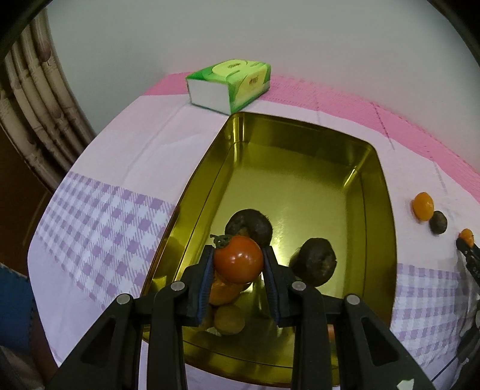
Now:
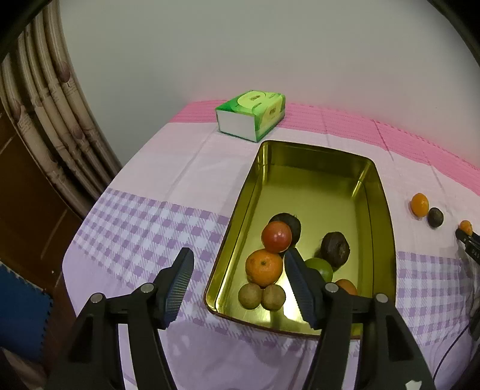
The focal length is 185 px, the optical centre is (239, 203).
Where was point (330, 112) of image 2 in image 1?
[323, 88]
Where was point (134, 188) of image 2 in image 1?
[93, 170]
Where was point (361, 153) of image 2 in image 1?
[358, 135]
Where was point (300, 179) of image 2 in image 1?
[280, 162]
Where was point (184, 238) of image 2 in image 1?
[130, 233]
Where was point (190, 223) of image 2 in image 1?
[139, 214]
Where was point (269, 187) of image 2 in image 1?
[241, 170]
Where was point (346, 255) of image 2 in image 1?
[331, 270]
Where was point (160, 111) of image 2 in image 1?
[137, 85]
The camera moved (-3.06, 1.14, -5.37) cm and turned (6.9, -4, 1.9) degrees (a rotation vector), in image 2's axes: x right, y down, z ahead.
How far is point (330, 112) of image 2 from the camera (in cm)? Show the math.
Same point in image 1: (323, 88)
Lens distortion: too large to triangulate
Estimated depth ≈ 41.0 cm
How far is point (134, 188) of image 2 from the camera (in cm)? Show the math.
Same point in image 1: (93, 170)
Lens distortion: too large to triangulate
Estimated depth ≈ 30.4 cm
